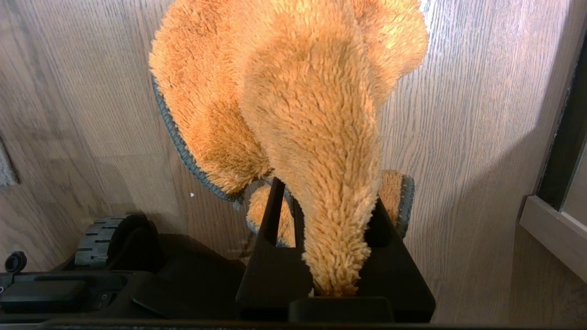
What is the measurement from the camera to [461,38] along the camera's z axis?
415mm

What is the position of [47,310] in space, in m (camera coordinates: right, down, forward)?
(-0.277, 0.172, 0.331)

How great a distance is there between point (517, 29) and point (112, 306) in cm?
63.4

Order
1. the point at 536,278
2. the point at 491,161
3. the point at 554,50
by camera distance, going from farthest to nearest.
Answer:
the point at 536,278 > the point at 491,161 > the point at 554,50

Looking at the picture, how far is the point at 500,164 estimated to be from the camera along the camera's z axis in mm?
490

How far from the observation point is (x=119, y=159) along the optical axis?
1.642 ft

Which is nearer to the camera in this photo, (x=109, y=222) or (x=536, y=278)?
(x=109, y=222)

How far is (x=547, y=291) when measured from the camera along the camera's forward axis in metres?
0.601

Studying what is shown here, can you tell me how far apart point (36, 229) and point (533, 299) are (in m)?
1.024

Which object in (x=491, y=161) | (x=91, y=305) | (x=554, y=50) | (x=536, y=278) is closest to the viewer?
(x=91, y=305)

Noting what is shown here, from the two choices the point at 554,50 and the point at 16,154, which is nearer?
the point at 554,50

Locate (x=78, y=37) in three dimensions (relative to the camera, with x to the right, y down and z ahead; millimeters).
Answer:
(-310, -178, 427)

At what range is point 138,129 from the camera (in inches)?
18.84

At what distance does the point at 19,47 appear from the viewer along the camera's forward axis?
0.436 m

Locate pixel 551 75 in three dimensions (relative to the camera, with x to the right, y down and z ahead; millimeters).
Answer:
(387, -125, 431)

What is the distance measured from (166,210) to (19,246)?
32.9cm

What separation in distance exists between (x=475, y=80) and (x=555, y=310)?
0.570 m

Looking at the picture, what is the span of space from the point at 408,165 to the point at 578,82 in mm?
258

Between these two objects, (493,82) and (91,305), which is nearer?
(91,305)

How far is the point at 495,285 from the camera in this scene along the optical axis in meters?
0.596

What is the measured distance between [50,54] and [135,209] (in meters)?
0.276

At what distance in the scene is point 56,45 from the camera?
0.433 meters

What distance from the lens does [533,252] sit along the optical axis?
0.562m
